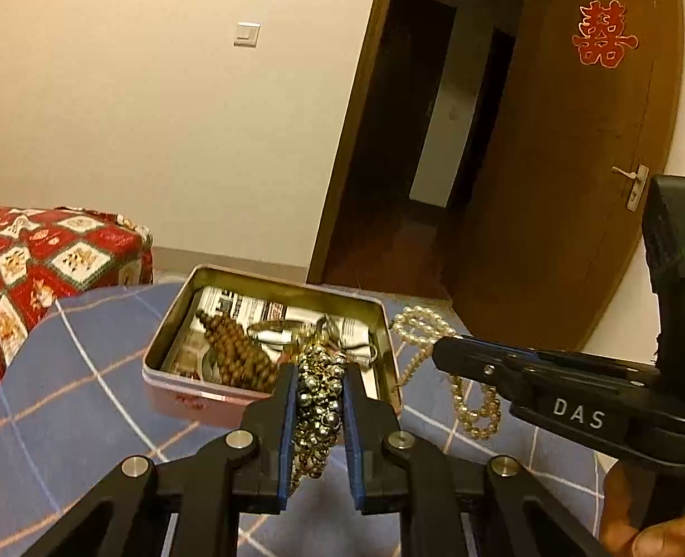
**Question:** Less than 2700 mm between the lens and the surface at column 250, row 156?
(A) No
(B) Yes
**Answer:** B

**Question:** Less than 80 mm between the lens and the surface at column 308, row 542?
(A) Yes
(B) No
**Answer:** B

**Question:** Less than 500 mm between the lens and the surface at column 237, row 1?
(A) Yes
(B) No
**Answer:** B

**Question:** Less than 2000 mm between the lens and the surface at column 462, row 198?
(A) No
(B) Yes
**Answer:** A

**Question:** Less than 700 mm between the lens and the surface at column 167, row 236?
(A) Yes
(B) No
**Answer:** B

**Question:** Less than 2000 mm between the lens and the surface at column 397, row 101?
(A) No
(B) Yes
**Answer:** A

